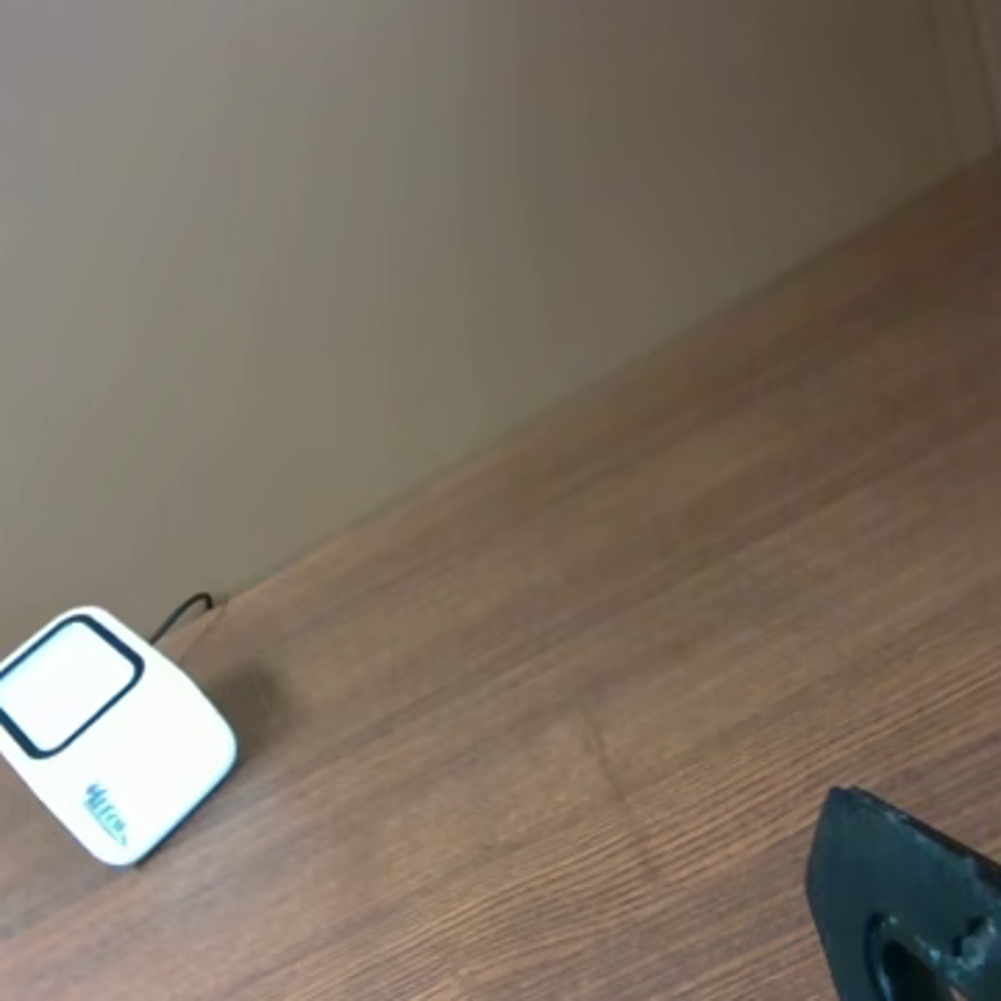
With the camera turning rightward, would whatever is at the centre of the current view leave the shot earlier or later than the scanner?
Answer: Later
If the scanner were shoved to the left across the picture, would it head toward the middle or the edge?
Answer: The edge
